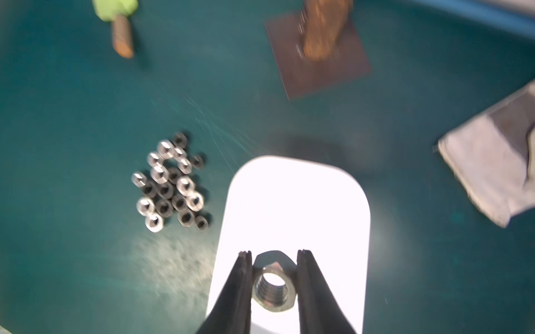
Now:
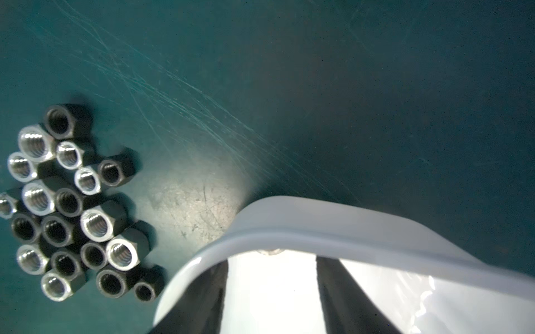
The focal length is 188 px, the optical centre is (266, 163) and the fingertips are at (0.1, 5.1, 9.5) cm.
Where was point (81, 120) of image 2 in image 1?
[187, 140]
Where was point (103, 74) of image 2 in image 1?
[199, 123]
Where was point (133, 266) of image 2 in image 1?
[200, 208]
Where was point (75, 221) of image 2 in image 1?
[175, 186]
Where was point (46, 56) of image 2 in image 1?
[176, 115]
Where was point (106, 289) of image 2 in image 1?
[184, 221]
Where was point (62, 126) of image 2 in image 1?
[179, 141]
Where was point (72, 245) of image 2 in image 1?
[171, 198]
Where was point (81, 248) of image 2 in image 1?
[174, 200]
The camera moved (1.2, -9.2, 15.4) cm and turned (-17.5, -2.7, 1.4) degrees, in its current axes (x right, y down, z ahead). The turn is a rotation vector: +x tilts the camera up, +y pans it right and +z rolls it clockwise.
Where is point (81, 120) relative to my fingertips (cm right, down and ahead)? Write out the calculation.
In image 1: (187, 140)
Lens distortion: small
Corrected for the turn = (187, 140) rotated by (17.5, 2.7, -1.4) degrees = (190, 81)
Shift in x = 190 - 81 = 109 px
Pixels from centre = 190 - 266 = -76 px
Depth = (focal length * move right - pixels from centre * move ahead) / shift = (188 * 1.2 - (-76) * 15.4) / 109 = (225.6 - (-1170.4)) / 109 = 1396 / 109 = 12.8 cm
Right of the camera ~ -12.6 cm
Down from the camera ~ -2.7 cm
Offset = (right, down, depth) - fingertips = (-12.6, -2.7, 12.8) - (0.1, 5.1, 9.5) = (-12.7, -7.8, 3.3) cm
Would closing now pinch that exact spot? no
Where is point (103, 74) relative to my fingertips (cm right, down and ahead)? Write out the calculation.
In image 1: (199, 123)
Lens distortion: small
Corrected for the turn = (199, 123) rotated by (17.5, 2.7, -1.4) degrees = (200, 60)
Shift in x = 200 - 103 = 97 px
Pixels from centre = 200 - 266 = -66 px
Depth = (focal length * move right - pixels from centre * move ahead) / shift = (188 * 1.2 - (-66) * 15.4) / 97 = (225.6 - (-1016.4)) / 97 = 1242 / 97 = 12.8 cm
Right of the camera ~ -11.1 cm
Down from the camera ~ -5.7 cm
Offset = (right, down, depth) - fingertips = (-11.1, -5.7, 12.8) - (0.1, 5.1, 9.5) = (-11.2, -10.8, 3.3) cm
Would closing now pinch that exact spot? no
